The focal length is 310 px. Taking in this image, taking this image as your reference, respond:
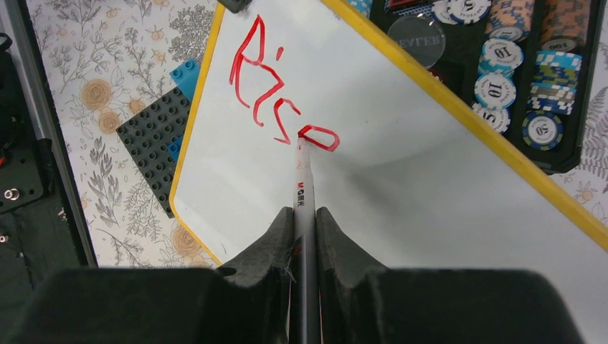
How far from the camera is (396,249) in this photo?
182mm

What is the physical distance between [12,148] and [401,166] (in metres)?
0.46

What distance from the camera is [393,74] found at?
136 mm

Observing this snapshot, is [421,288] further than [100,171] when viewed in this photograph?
No

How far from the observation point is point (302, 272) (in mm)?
103

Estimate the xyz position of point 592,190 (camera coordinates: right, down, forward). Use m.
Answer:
(0.313, 0.017, 0.336)

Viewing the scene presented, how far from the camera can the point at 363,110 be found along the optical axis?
0.505 feet

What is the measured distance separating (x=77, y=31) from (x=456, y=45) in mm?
454

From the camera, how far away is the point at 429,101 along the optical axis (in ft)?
0.44

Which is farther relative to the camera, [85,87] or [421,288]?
[85,87]

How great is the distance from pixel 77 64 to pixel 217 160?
0.964 feet

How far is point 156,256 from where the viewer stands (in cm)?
35.9

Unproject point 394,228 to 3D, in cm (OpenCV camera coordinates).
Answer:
(5.0, 3.0, 17.7)

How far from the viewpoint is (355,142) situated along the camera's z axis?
0.17m

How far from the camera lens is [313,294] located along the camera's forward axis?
9.8 cm

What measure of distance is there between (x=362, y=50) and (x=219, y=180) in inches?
6.40

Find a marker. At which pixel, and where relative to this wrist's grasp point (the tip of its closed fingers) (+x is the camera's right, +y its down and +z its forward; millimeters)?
(304, 183), offset (0, -15, 0)

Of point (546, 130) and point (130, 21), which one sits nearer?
point (546, 130)
